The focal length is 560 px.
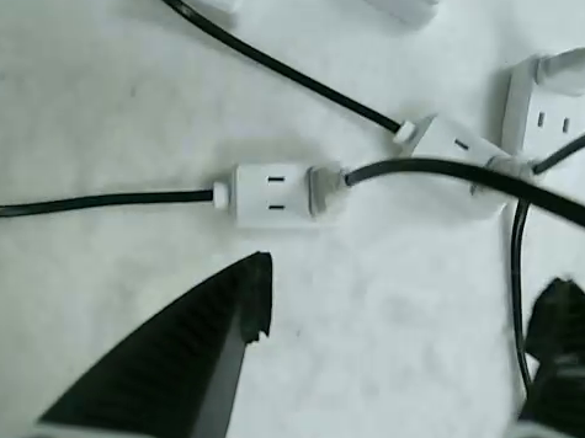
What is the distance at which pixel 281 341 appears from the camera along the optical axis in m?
0.25

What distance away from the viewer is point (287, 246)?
0.830 ft

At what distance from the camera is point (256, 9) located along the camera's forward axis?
253 mm

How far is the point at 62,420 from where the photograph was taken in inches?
3.23

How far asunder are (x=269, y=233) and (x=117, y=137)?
0.08 m

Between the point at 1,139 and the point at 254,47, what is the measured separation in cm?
11.8

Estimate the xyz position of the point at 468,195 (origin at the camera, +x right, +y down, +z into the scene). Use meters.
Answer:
(0.081, -0.011, 0.257)

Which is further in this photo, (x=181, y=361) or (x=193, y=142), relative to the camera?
(x=193, y=142)

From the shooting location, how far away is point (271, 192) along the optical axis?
23.4 centimetres

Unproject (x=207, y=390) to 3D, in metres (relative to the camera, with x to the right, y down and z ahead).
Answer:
(-0.014, 0.027, 0.091)

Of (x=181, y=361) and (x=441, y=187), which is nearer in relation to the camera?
(x=181, y=361)

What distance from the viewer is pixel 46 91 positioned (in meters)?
0.24

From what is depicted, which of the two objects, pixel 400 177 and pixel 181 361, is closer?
pixel 181 361

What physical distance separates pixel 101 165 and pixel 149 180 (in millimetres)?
22

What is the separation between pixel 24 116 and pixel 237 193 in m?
0.10

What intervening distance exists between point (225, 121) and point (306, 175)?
0.158 feet

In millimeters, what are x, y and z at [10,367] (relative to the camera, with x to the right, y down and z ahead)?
(-120, 63, 244)

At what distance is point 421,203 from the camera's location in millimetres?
258

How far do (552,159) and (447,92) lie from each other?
0.06 metres

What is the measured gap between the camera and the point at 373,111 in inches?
9.92

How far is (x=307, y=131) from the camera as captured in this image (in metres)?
0.25
